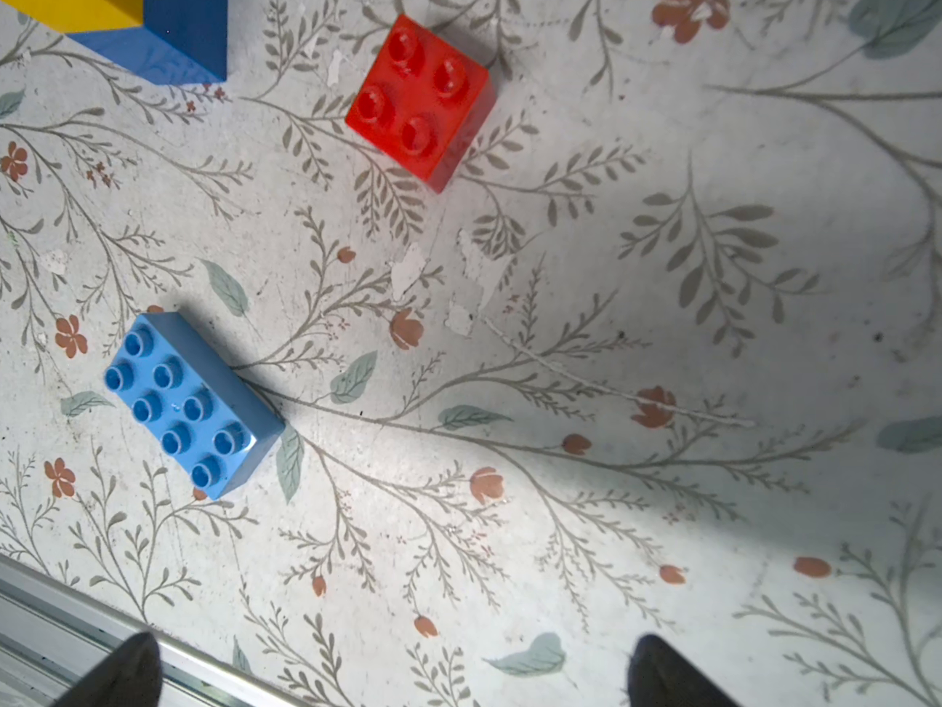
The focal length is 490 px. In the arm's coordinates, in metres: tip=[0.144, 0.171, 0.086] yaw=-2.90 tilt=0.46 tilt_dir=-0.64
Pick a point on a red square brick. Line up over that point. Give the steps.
Red square brick: at (419, 100)
Going straight down, the gripper lands at: (472, 511)
Gap right in the picture ~ -0.016 m
Gap up in the picture ~ 0.120 m
Picture right, in the arm's axes = (cos(yaw), sin(yaw)) = (cos(-2.90), sin(-2.90)) = (-0.971, -0.239)
Picture up, in the arm's axes = (-sin(yaw), cos(yaw)) = (0.239, -0.971)
Move = gap right * picture right + gap up * picture up = -0.016 * (-0.971, -0.239) + 0.120 * (0.239, -0.971) = (0.044, -0.113) m
Goal = tip + move = (0.144, 0.171) + (0.044, -0.113) = (0.188, 0.058) m
Length of the move = sqrt(0.044**2 + (-0.113)**2) = 0.121 m
Lined up already (within 0.02 m)? 0.121 >= 0.02, so no
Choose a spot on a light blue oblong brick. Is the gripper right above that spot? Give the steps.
Light blue oblong brick: at (191, 404)
Going straight down, the gripper lands at: (472, 511)
Gap right in the picture ~ -0.098 m
Gap up in the picture ~ 0.032 m
Picture right, in the arm's axes = (cos(yaw), sin(yaw)) = (cos(-2.90), sin(-2.90)) = (-0.971, -0.239)
Picture up, in the arm's axes = (-sin(yaw), cos(yaw)) = (0.239, -0.971)
Move = gap right * picture right + gap up * picture up = -0.098 * (-0.971, -0.239) + 0.032 * (0.239, -0.971) = (0.103, -0.008) m
Goal = tip + move = (0.144, 0.171) + (0.103, -0.008) = (0.247, 0.163) m
Length of the move = sqrt(0.103**2 + (-0.008)**2) = 0.103 m
Lined up (within 0.02 m)? 0.103 >= 0.02, so no
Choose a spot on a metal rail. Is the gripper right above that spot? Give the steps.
Metal rail: at (251, 703)
Going straight down, the gripper lands at: (472, 511)
Gap right in the picture ~ -0.094 m
Gap up in the picture ~ -0.093 m
Picture right, in the arm's axes = (cos(yaw), sin(yaw)) = (cos(-2.90), sin(-2.90)) = (-0.971, -0.239)
Picture up, in the arm's axes = (-sin(yaw), cos(yaw)) = (0.239, -0.971)
Move = gap right * picture right + gap up * picture up = -0.094 * (-0.971, -0.239) + (-0.093) * (0.239, -0.971) = (0.069, 0.113) m
Goal = tip + move = (0.144, 0.171) + (0.069, 0.113) = (0.213, 0.284) m
Length of the move = sqrt(0.069**2 + 0.113**2) = 0.132 m
Lined up (within 0.02 m)? 0.132 >= 0.02, so no
